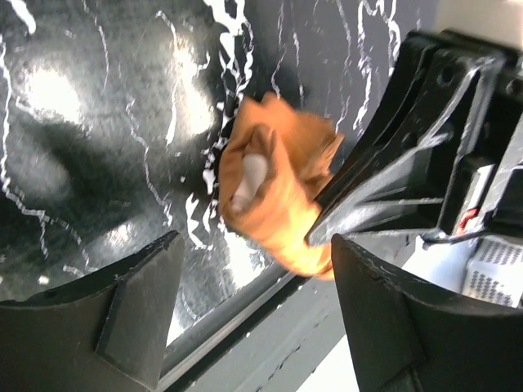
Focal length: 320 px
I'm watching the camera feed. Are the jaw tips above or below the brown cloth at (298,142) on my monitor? below
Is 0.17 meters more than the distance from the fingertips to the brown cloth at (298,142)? yes
